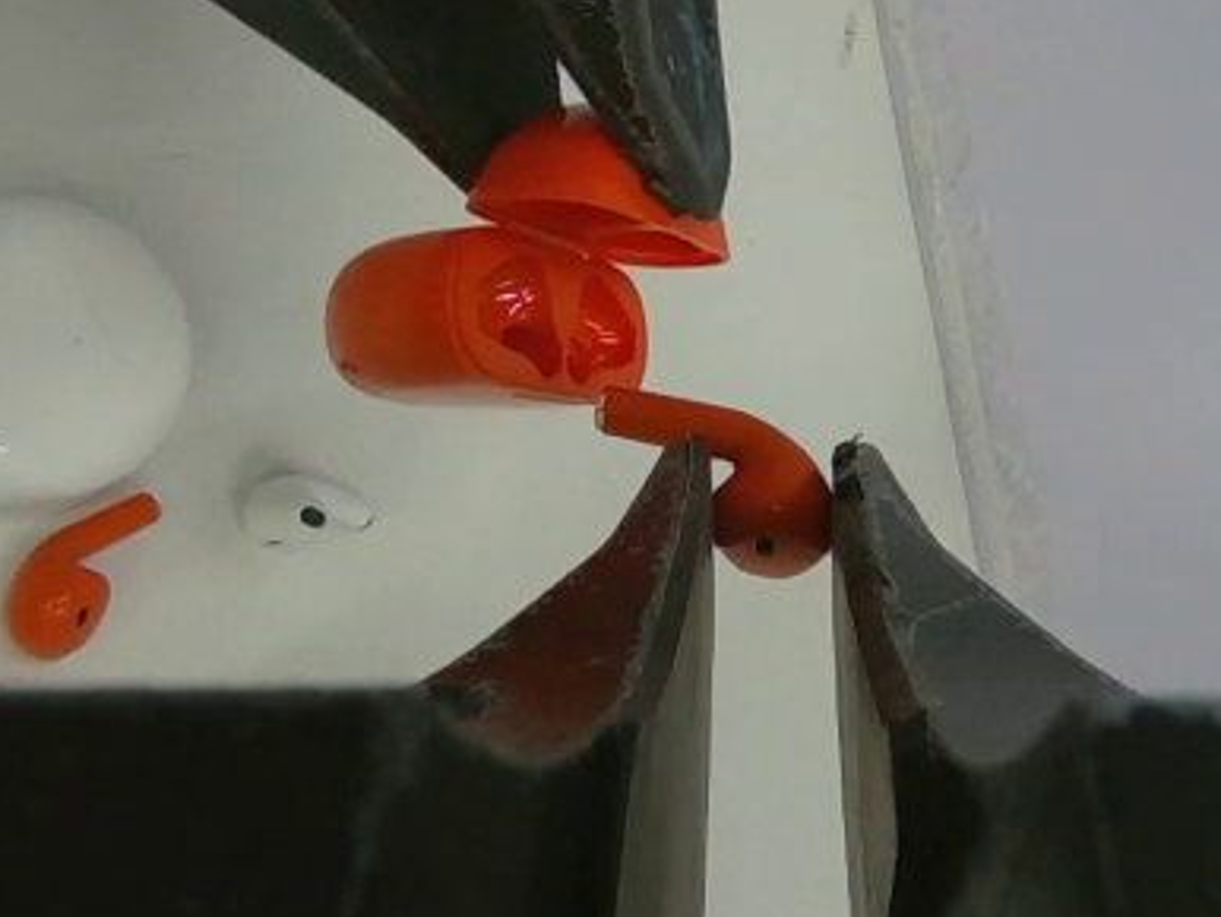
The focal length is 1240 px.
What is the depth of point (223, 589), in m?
0.235
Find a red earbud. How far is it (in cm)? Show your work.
Position in the image: (58, 599)
Opposite edges: (27, 653), (109, 507)
Size in the image = √((109 - 27)² + (653 - 507)²) = 167 px
Physical size ≈ 2.7 cm
Distance = focal length · physical size / size in the image = 1240 · 2.7 / 167 = 20.0 cm
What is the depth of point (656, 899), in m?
0.065
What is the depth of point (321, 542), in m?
0.256
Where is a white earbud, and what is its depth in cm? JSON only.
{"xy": [283, 510], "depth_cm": 23.6}
